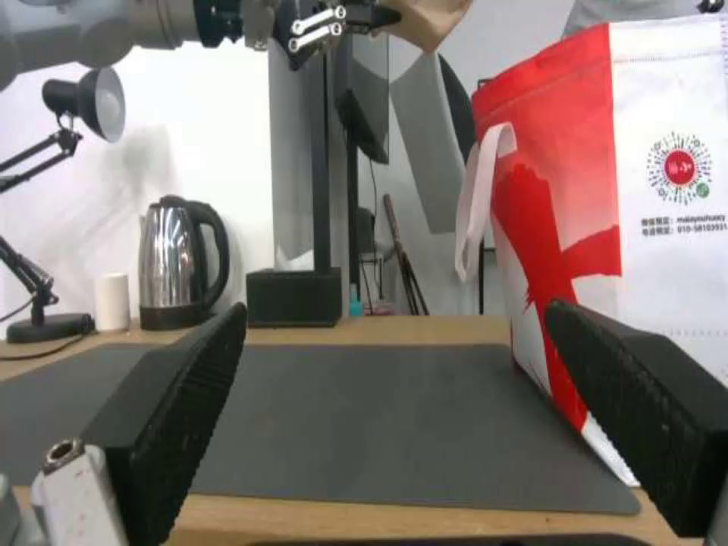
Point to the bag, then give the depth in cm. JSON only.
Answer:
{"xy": [651, 250], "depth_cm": 29.0}

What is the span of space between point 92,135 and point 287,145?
53.0cm

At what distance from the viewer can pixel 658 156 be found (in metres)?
0.292

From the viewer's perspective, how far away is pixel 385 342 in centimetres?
72.2

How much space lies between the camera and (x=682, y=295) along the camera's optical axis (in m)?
0.286

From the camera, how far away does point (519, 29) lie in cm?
267.3

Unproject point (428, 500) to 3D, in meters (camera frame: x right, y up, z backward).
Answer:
(0.049, -0.132, -0.291)

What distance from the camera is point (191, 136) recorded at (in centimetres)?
95.7

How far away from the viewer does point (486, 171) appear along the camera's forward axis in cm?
36.8

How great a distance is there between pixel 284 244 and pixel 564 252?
31.29 inches

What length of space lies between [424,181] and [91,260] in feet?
5.100

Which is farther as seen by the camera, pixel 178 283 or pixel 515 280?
pixel 178 283

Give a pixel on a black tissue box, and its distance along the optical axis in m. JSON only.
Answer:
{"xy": [294, 296], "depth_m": 0.834}

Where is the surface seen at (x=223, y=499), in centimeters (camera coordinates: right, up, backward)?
(-11.7, -13.6, -30.0)

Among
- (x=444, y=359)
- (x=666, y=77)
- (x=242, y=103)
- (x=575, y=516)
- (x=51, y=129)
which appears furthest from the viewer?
(x=51, y=129)

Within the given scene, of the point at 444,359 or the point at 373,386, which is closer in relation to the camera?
the point at 373,386

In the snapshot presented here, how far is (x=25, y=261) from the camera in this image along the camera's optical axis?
0.817 metres

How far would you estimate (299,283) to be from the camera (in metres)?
0.831

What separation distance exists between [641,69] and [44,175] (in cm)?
134.8
